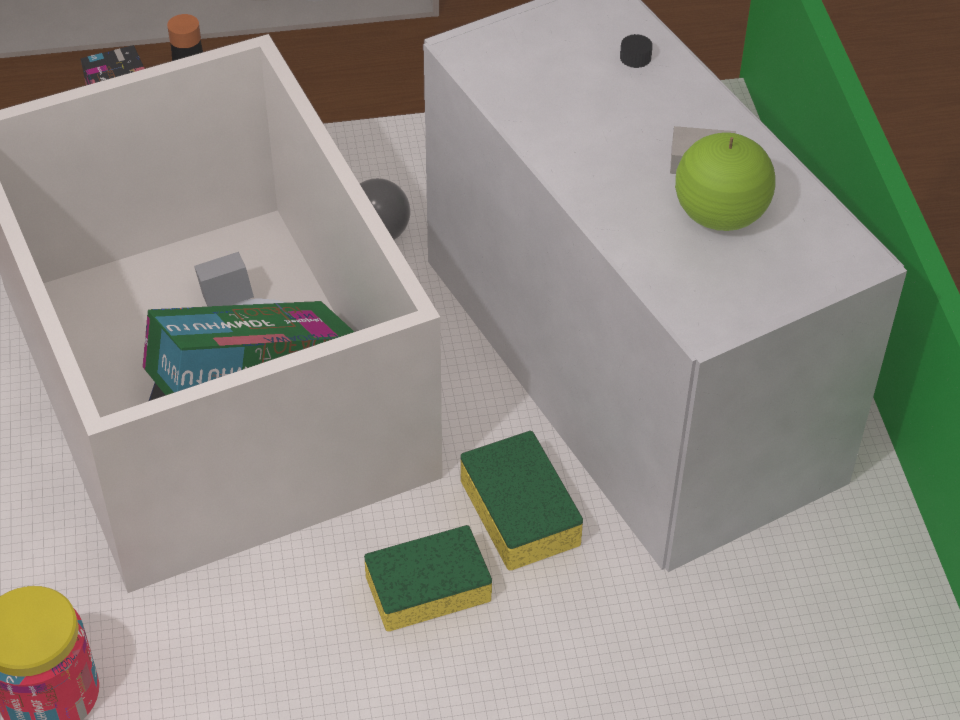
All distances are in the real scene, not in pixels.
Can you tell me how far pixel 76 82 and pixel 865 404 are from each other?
204.2cm

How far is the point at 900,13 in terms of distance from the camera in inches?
133.27

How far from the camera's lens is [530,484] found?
1.61m

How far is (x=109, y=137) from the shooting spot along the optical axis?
1.72 m

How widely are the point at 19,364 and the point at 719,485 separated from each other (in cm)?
68.8

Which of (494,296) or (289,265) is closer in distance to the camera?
(494,296)

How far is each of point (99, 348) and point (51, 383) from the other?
5.69 inches

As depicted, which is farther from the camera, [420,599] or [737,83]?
[737,83]

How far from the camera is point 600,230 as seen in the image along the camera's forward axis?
147.9cm

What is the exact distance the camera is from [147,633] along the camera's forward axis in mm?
1554

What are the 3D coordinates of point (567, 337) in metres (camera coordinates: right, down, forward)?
(0.077, -0.020, 1.592)

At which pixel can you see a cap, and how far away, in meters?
(636,51), 1.603 meters

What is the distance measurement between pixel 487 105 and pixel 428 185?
0.644 feet

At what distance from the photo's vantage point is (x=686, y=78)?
1603 mm

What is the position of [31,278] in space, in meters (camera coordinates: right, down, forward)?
(-0.376, -0.068, 1.524)

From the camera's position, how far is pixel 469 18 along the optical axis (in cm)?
336.6

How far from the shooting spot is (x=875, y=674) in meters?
1.53

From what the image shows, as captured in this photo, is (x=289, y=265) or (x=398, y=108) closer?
(x=289, y=265)
